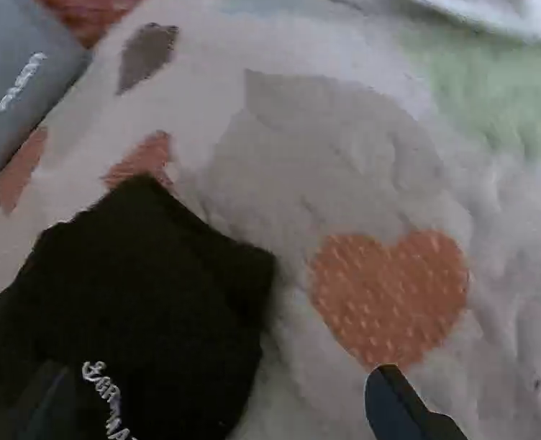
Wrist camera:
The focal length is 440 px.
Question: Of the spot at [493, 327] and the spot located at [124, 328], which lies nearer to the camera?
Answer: the spot at [493, 327]

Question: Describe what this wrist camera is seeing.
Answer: The camera looks down at a pale quilted cover printed with hearts and other shapes in muted colours. A dark piece of fabric with light lettering lies at the lower left, and part of a grey item with a light marking shows at the upper left. A dark rounded tip, probably part of the gripper, pokes in at the bottom edge.

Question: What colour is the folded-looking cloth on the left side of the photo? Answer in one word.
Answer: Black

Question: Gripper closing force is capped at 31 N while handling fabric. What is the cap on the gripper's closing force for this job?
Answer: The closing force is capped at 31 N.

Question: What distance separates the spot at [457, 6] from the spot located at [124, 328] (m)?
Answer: roughly 0.196 meters

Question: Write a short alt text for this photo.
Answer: A dark piece of fabric with light lettering lies on a pale quilted cover printed with hearts.

